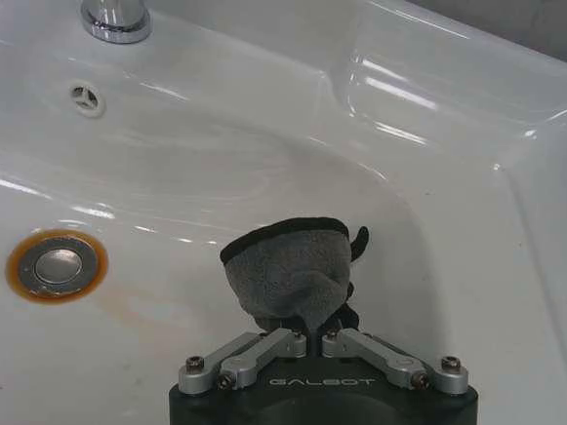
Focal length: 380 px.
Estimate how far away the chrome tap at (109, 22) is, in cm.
26.8
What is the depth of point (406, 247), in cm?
27.4
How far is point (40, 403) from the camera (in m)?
0.251
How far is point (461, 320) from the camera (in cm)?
24.4
